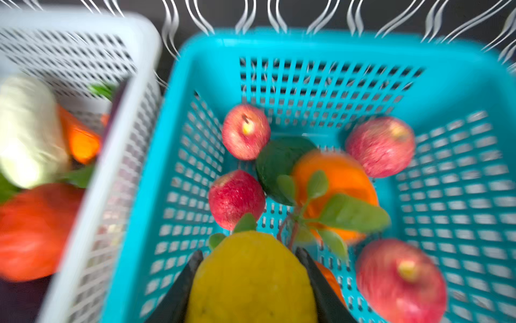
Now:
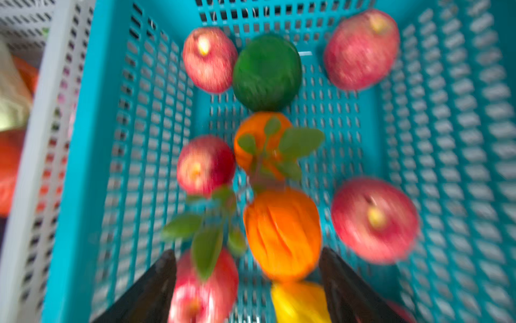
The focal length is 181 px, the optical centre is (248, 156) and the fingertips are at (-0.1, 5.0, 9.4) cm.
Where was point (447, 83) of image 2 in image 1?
[460, 180]
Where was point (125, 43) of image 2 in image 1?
[186, 113]
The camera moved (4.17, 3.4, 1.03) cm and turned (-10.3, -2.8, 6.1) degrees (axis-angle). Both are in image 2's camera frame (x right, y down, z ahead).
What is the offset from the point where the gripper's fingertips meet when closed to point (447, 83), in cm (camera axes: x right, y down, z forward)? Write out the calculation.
Match in image 1: (460, 180)
Lens distortion: small, but non-square pixels can throw off triangulation
Estimated depth ≈ 12.6 cm
Right of the camera ≈ 14.0 cm
Down from the camera ≈ -4.8 cm
Offset = (right, down, depth) - fingertips = (14.0, -4.8, 12.6) - (-0.1, 5.0, 9.4) = (14.1, -9.8, 3.2) cm
Between the fingers? no
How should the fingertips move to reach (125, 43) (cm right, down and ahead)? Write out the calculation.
Match in image 1: (186, 113)
Lens distortion: small
Without the rotation = (186, 113) rotated by (10.3, 2.8, -6.1) degrees = (186, 85)
Parallax in x = 186 - 125 = 61 px
Pixels from centre = 186 - 248 = -62 px
Depth = (focal length · move right - pixels from centre · move ahead) / parallax = (181 · 4.17 - (-62) · 1.03) / 61 = (754.77 - (-63.86)) / 61 = 818.63 / 61 = 13.4 cm
Right of the camera ≈ -9.2 cm
Down from the camera ≈ -7.9 cm
Offset = (right, down, depth) - fingertips = (-9.2, -7.9, 13.4) - (-0.1, 5.0, 9.4) = (-9.1, -12.9, 4.0) cm
Between the fingers? no
